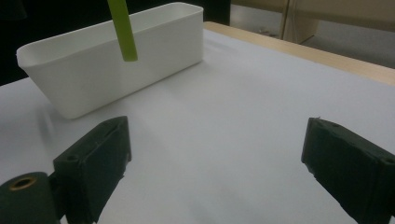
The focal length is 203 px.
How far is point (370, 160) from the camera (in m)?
0.063
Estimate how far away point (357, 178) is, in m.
0.068
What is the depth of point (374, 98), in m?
0.272
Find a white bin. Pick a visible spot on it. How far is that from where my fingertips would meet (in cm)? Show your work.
Where the fingertips would meet: at (212, 123), depth ≈ 11.2 cm
White bin: at (112, 51), depth ≈ 27.7 cm
Forward = object depth - fingertip depth = 27.7 - 11.2 = 16.5 cm
Right of the fingertips ≈ -12.5 cm
Down from the fingertips ≈ -8.9 cm
Straight-line distance = sqrt(forward^2 + right^2 + down^2) = sqrt(16.5^2 + (-12.5)^2 + (-8.9)^2) = 22.5 cm
